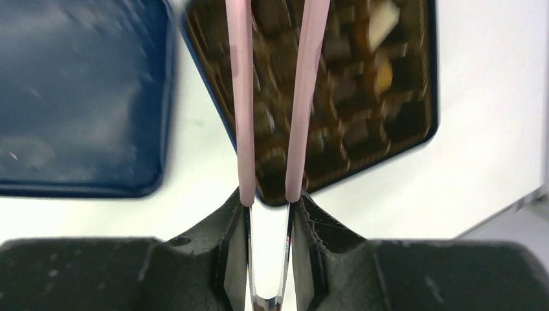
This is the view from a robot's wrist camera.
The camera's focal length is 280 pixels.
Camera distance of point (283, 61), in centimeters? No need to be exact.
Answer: Roughly 22 cm from the viewpoint.
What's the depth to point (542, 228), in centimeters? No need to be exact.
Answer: It's about 47 cm away.
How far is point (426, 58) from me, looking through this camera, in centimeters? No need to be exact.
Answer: It's 23 cm away.
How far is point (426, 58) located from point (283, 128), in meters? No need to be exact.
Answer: Close to 0.13 m.
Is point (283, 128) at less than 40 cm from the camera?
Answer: Yes.
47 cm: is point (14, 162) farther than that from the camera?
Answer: No.
